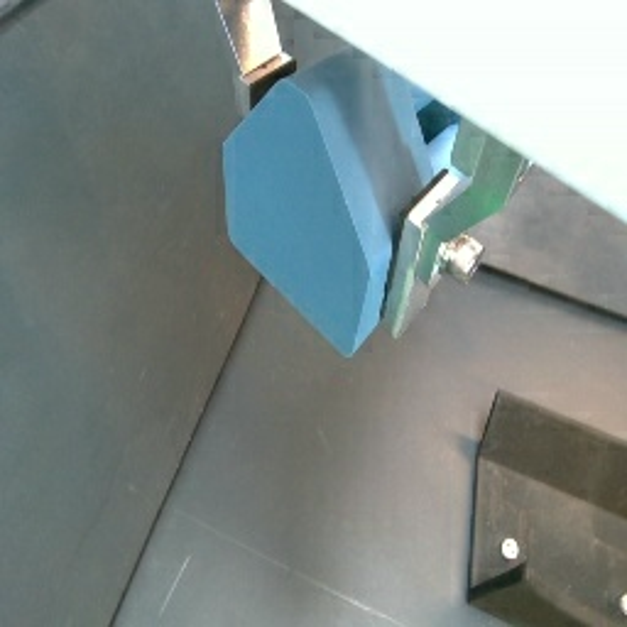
From where this photo was taken, how far away is the point at (177,287)? Use a full sentence.
The distance from the camera to the point at (177,287) comes out to 28.6 cm.
Can you measure the point at (442,238) to the point at (620,326)? Use a full sentence.
Measured point to point, the point at (442,238) and the point at (620,326) are 35.6 cm apart.
Is the point at (270,569) farther from the camera than the point at (537,304), or is it the other way around? Use a full sentence.
Of the point at (270,569) and the point at (537,304), the one with the larger depth is the point at (537,304).
Depth check: is the point at (620,326) in front of the point at (224,584) from the camera's point of view? Reply YES or NO.
NO
distance from camera to the point at (231,312)? Use a full sentence.
The depth of the point at (231,312) is 32.1 cm.
Quick sanity check: the point at (442,238) more than 5 cm out from the camera? Reply YES or NO.
YES
